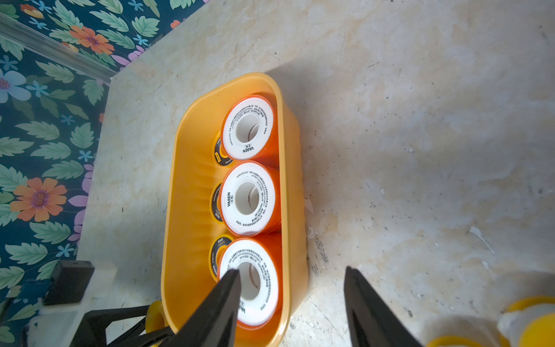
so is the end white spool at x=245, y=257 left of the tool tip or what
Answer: yep
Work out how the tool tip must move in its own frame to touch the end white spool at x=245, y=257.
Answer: 1.4 inches to the left / 2.2 inches down / 2.4 inches forward
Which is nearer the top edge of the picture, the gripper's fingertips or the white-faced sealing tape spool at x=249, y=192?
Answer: the white-faced sealing tape spool at x=249, y=192
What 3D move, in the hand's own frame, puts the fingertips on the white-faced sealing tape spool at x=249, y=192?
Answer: 1.4 inches to the left / 0.8 inches down / 4.2 inches forward
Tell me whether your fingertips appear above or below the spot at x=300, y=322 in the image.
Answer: above
